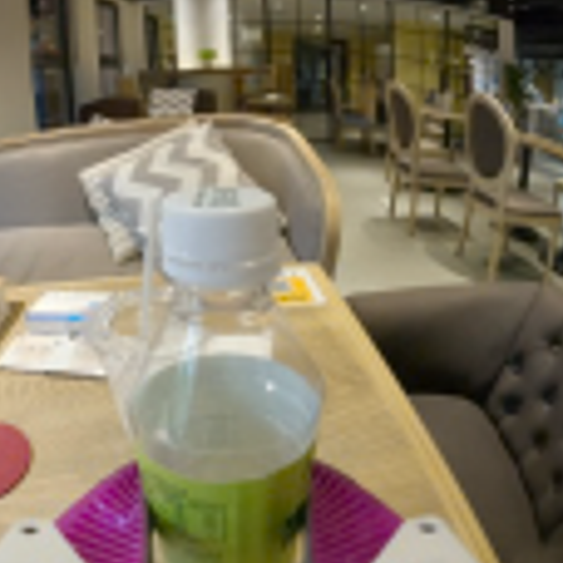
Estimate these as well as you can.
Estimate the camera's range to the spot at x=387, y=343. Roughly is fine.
71 cm
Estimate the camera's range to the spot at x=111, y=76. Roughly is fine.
499 cm
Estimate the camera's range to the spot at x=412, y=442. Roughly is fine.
32 cm
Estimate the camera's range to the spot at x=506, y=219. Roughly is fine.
202 cm
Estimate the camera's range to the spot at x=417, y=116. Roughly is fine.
247 cm
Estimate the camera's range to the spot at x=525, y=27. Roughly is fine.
475 cm
